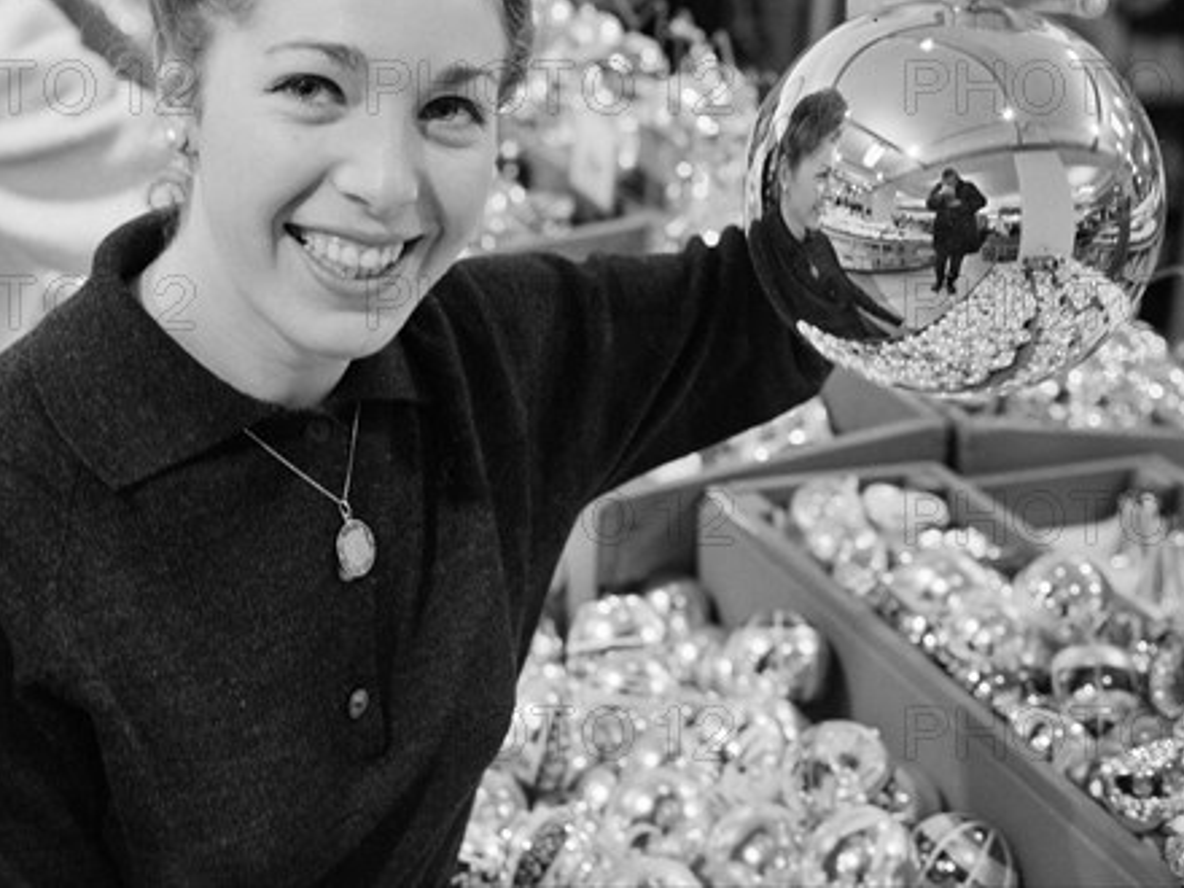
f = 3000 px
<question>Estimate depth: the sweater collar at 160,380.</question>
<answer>150 centimetres.</answer>
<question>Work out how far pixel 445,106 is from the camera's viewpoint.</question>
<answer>149 centimetres.</answer>
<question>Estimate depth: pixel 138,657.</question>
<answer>147 centimetres.</answer>
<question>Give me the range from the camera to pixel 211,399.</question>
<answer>151 centimetres.</answer>
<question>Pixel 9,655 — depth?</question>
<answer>143 centimetres.</answer>
